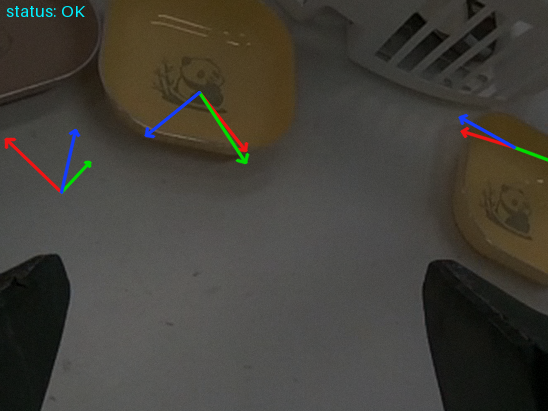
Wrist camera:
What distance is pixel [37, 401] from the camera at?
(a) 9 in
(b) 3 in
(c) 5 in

(c)

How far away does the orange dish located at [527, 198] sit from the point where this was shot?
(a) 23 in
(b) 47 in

(a)

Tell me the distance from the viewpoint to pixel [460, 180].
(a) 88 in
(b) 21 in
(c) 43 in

(b)

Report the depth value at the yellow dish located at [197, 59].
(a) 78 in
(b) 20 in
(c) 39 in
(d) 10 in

(b)

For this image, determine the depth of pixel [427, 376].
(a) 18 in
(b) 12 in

(a)

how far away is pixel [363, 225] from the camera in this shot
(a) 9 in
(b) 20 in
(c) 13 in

(b)

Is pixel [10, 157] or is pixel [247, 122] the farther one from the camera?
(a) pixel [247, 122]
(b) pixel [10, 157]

(a)

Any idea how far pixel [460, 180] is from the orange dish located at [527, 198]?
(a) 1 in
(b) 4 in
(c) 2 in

(b)

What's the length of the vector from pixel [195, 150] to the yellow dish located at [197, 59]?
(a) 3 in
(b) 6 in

(a)

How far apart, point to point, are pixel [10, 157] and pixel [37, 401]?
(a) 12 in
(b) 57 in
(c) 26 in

(a)

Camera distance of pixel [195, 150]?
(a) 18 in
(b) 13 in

(a)

